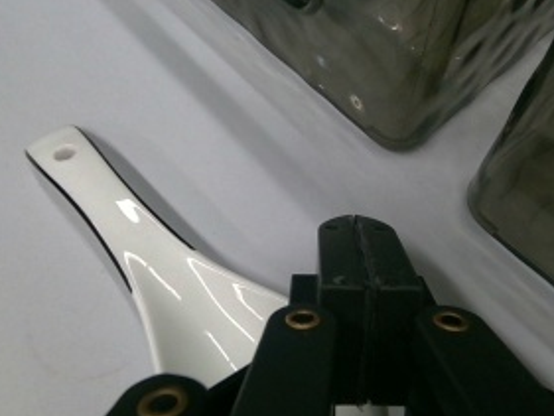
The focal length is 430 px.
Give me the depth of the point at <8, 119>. 15.2 centimeters
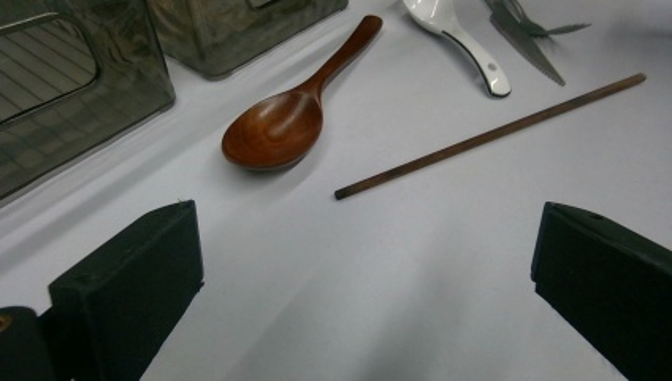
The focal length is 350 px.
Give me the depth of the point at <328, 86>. 21.5 centimeters
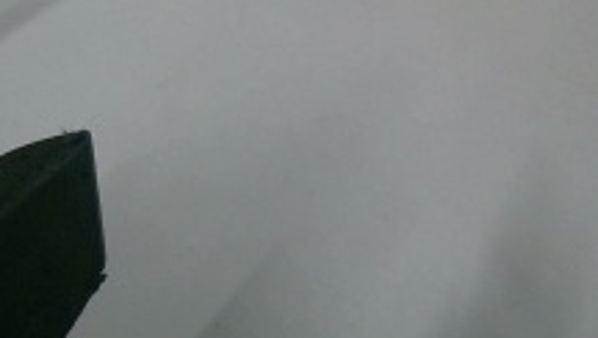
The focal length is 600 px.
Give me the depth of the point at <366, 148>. 15.2 centimeters
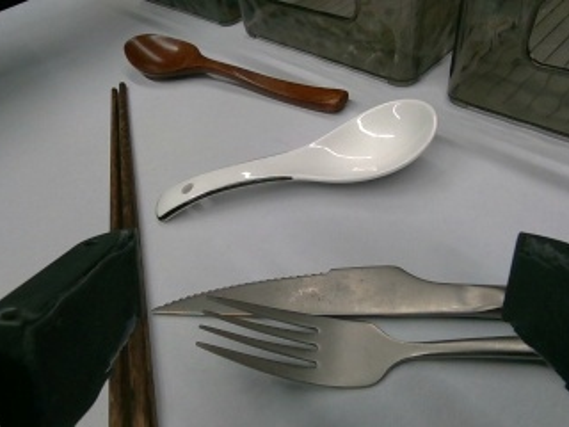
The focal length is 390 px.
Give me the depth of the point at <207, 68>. 25.7 centimeters
